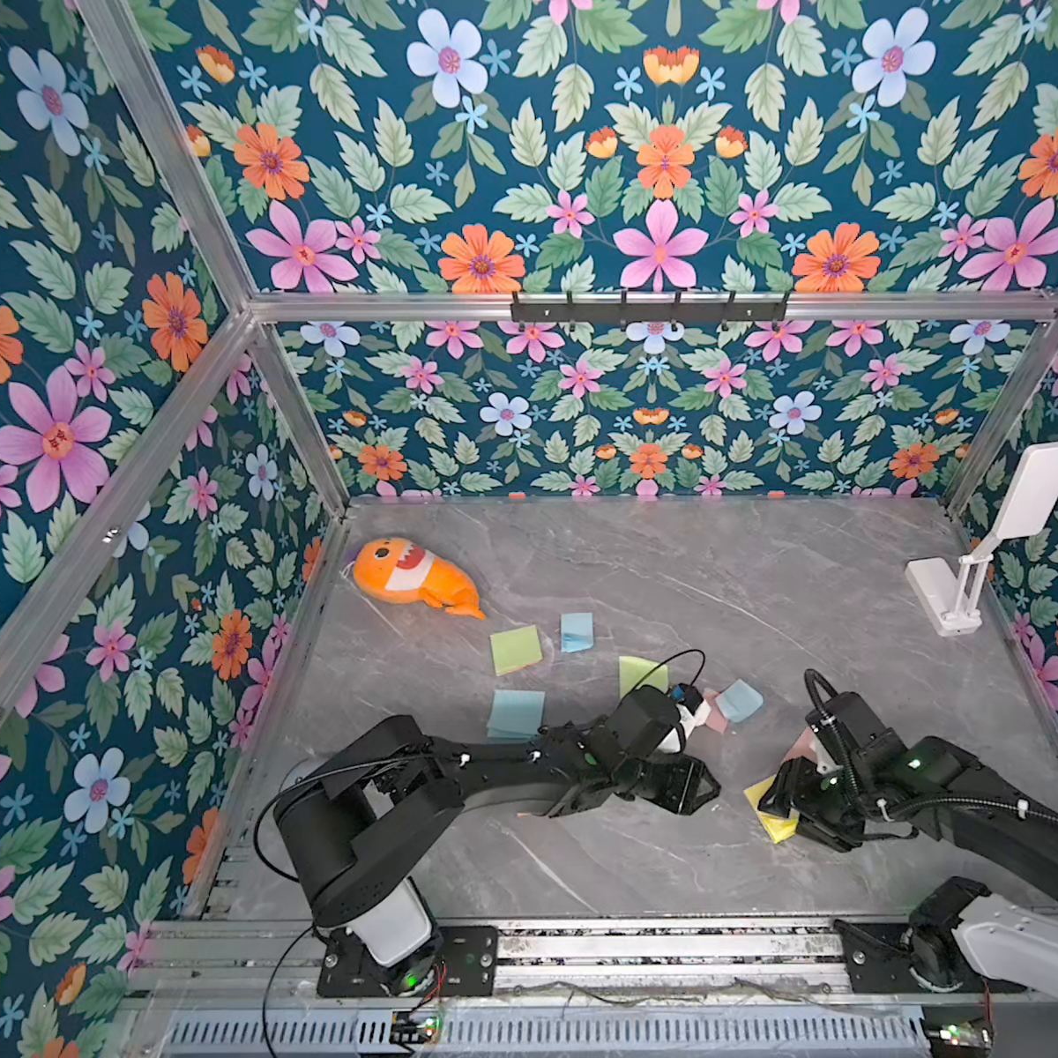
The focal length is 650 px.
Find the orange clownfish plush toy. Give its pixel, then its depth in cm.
(392, 569), 100.9 cm
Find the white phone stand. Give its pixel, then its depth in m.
(953, 599), 1.009 m
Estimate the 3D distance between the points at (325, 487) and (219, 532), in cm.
30.6
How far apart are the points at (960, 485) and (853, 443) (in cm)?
23.2
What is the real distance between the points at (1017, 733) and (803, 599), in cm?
36.0
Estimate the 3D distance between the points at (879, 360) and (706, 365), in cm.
27.7
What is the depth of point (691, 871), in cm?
82.0
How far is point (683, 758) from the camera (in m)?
0.763
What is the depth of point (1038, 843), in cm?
50.7
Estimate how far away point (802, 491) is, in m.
1.258
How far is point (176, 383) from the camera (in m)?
0.825
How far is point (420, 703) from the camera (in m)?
0.955
